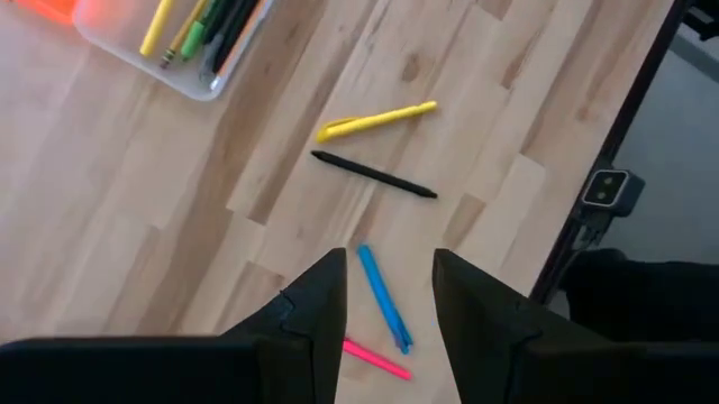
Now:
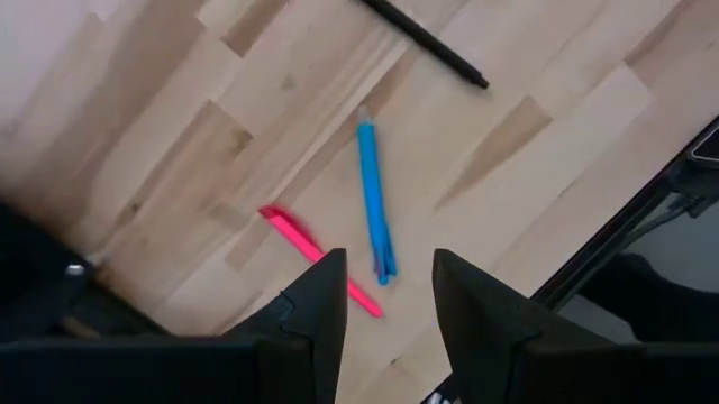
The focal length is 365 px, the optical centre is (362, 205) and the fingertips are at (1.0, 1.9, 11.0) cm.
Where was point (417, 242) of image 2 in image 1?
[421, 315]
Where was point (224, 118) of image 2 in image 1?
[261, 271]
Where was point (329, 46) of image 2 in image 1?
[322, 201]
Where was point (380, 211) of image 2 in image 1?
[388, 301]
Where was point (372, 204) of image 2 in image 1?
[382, 299]
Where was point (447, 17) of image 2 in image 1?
[395, 161]
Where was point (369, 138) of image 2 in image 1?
[366, 254]
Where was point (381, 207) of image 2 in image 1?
[388, 298]
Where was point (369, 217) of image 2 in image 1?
[382, 308]
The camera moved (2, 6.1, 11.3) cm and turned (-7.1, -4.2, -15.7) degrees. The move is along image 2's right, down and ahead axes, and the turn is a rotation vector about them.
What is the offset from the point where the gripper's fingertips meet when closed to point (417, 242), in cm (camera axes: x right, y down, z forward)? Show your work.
Match in image 1: (421, 315)
Lens distortion: small
With the camera's turn undone = (421, 315) rotated by (7.1, 4.2, 15.7) degrees = (421, 284)
Disparity in y = 284 − 242 = 42 px
Pixels from centre = 284 − 205 = 79 px
Depth = (focal length × move down − pixels from centre × move ahead) ÷ disparity = (365 × 6.1 − 79 × 11.3) ÷ 42 = (2226.5 − 892.7) ÷ 42 = 1333.8 ÷ 42 = 31.8 cm
Right of the camera = (x − centre x) × depth ÷ focal length = (417 − 362) × 31.8 ÷ 365 = 4.8 cm
Down from the camera = (y − centre y) × depth ÷ focal length = (242 − 205) × 31.8 ÷ 365 = 3.2 cm
Offset = (right, down, depth) − fingertips = (4.8, 3.2, 31.8) − (1.0, 1.9, 11.0) = (3.8, 1.3, 20.8) cm
Is that point where the fingertips would close? no
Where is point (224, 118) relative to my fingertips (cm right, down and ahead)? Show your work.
Match in image 1: (261, 271)
Lens distortion: small
With the camera's turn undone = (261, 271) rotated by (7.1, 4.2, 15.7) degrees = (282, 200)
Disparity in y = 200 − 118 = 82 px
Pixels from centre = 200 − 205 = -5 px
Depth = (focal length × move down − pixels from centre × move ahead) ÷ disparity = (365 × 6.1 − (-5) × 11.3) ÷ 82 = (2226.5 − (-56.5)) ÷ 82 = 2283 ÷ 82 = 27.8 cm
Right of the camera = (x − centre x) × depth ÷ focal length = (224 − 362) × 27.8 ÷ 365 = -10.5 cm
Down from the camera = (y − centre y) × depth ÷ focal length = (118 − 205) × 27.8 ÷ 365 = -6.6 cm
Offset = (right, down, depth) − fingertips = (-10.5, -6.6, 27.8) − (1.0, 1.9, 11.0) = (-11.5, -8.5, 16.8) cm
Is that point where the fingertips would close? no
